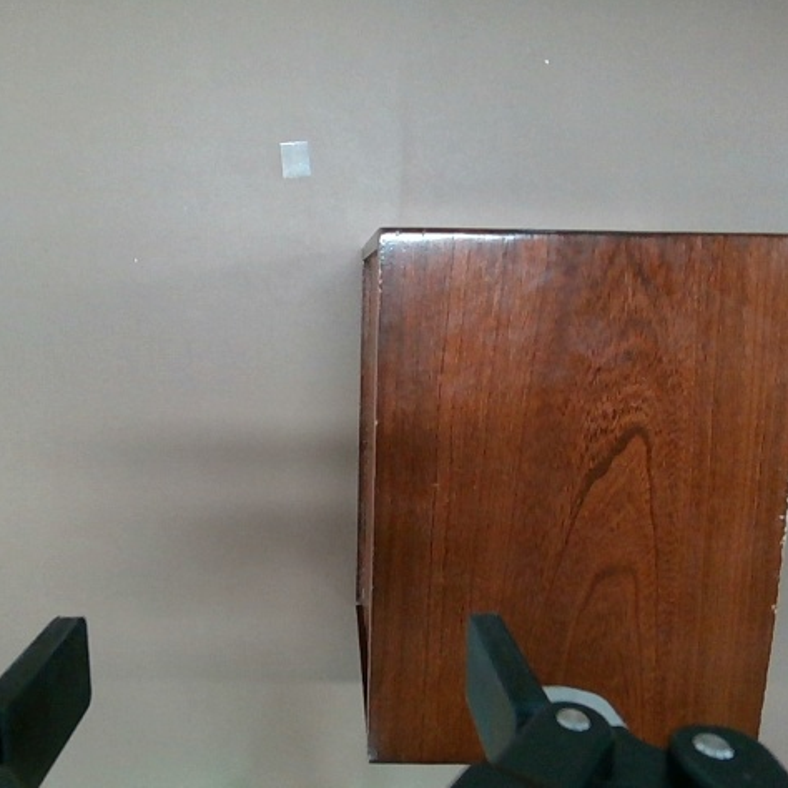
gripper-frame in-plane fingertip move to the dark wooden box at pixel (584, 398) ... Right by 166 mm; up by 42 mm.
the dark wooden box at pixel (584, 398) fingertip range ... 281 mm.
